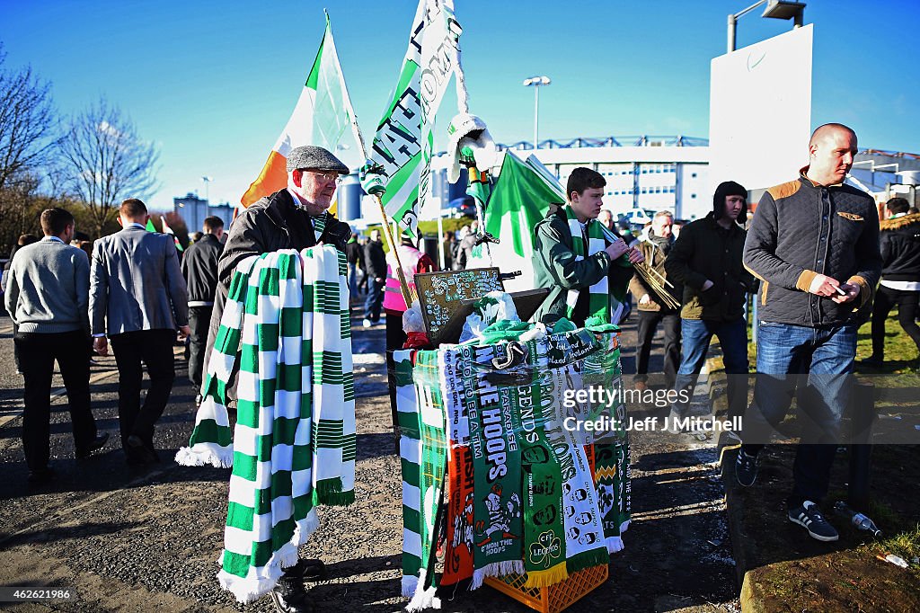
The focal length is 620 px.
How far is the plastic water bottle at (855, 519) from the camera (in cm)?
356.9
